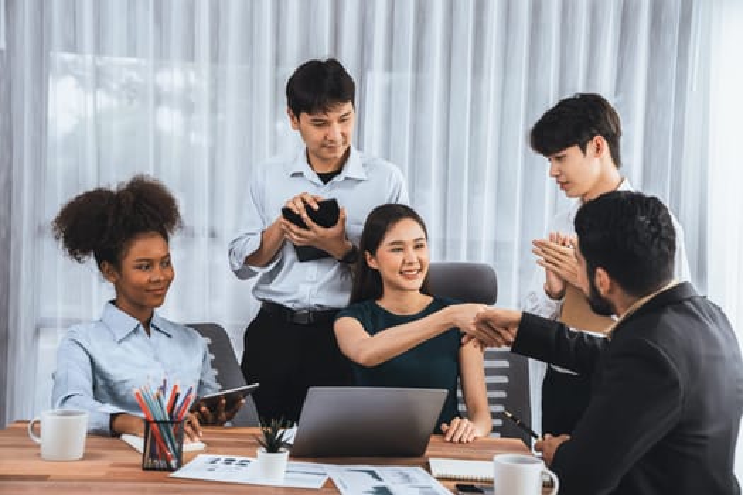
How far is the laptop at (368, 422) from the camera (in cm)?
328.6
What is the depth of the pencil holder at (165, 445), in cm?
316.8
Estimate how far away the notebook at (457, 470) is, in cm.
324.8
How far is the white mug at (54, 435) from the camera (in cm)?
321.1
